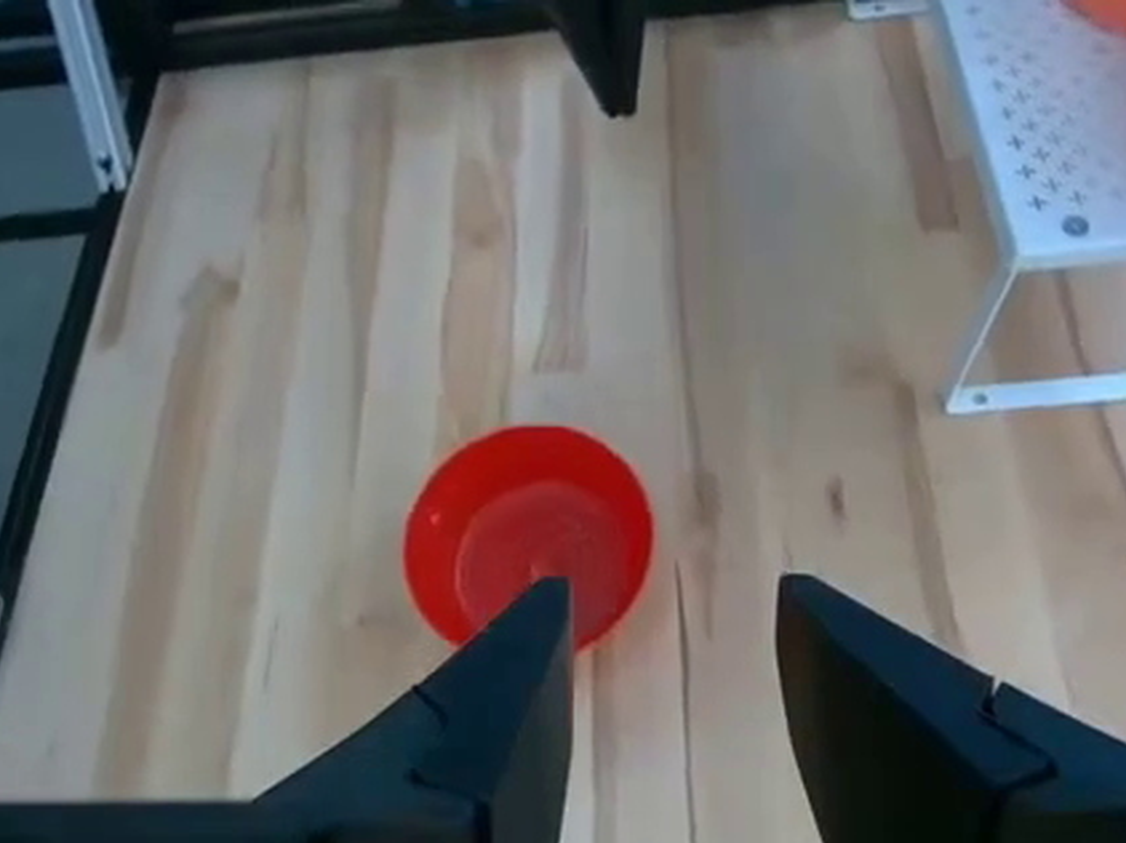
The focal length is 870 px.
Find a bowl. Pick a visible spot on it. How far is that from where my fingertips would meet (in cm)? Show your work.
Where the fingertips would meet: at (695, 623), depth ≈ 10.9 cm
Bowl: at (529, 542), depth ≈ 45.0 cm
Forward = object depth - fingertip depth = 45.0 - 10.9 = 34.1 cm
Right of the fingertips ≈ -5.2 cm
Down from the fingertips ≈ 1.7 cm
Total distance = √(forward² + right² + down²) = √(34.1² + (-5.2)² + 1.7²) = 34.5 cm
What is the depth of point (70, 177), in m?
0.644
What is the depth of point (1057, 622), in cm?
41.0
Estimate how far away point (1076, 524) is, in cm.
42.8
